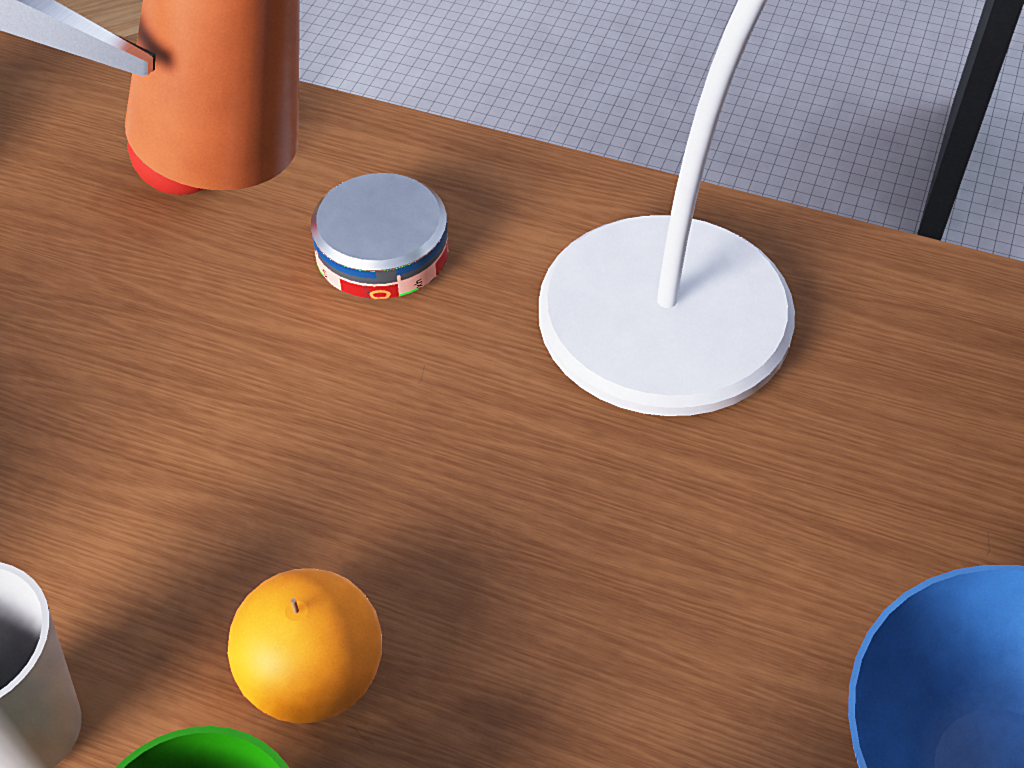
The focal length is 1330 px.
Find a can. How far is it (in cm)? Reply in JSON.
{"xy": [380, 236], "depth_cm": 82.0}
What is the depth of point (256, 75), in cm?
51.7
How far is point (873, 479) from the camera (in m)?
0.749
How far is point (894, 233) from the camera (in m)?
0.867
